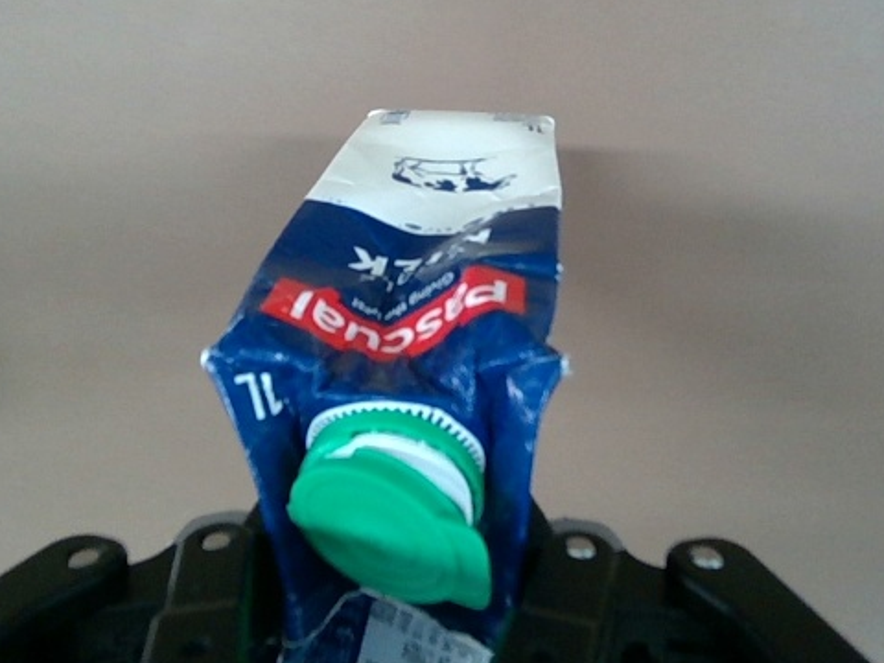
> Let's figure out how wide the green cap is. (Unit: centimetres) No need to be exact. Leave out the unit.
3
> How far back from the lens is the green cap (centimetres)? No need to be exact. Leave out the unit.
11
